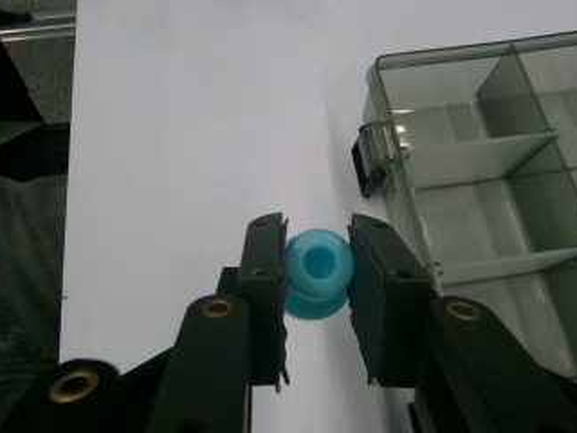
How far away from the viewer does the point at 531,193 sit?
Its depth is about 18.1 centimeters.

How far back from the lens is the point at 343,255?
9.5 centimeters, roughly.

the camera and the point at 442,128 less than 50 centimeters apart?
Yes

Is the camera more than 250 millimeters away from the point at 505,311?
No

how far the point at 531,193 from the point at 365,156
I'd say 7.8 centimeters.

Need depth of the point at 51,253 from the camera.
The depth is 27.9 centimeters.

